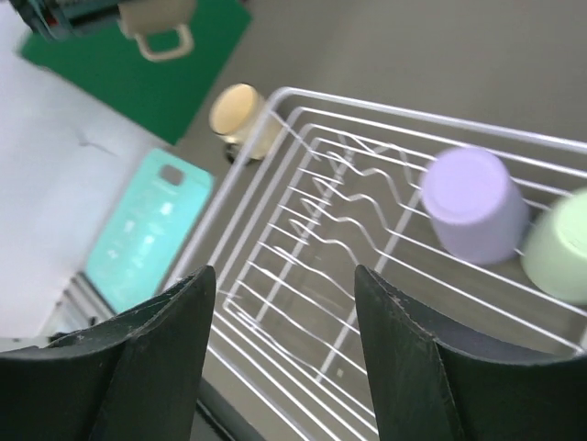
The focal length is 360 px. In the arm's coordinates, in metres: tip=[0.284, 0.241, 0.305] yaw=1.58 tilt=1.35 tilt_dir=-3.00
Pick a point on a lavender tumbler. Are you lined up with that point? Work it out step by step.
Lavender tumbler: pixel (472, 204)
Spot straight below the gripper: (423, 345)
Error right in the image ≈ 0.075 m
Error up in the image ≈ 0.076 m
Image right, in the arm's axes = (cos(yaw), sin(yaw)) = (cos(1.58), sin(1.58)) = (-0.009, 1.000)
Image up, in the arm's axes = (-sin(yaw), cos(yaw)) = (-1.000, -0.009)
Move = error right · image right + error up · image up = 0.075 · (-0.009, 1.000) + 0.076 · (-1.000, -0.009) = (-0.077, 0.074) m
Target = tip + move = (0.284, 0.241) + (-0.077, 0.074) = (0.207, 0.315) m
Length of the move = √((-0.077)² + 0.074²) = 0.107 m
Lined up (within 0.02 m)? 0.107 ≥ 0.02, so no
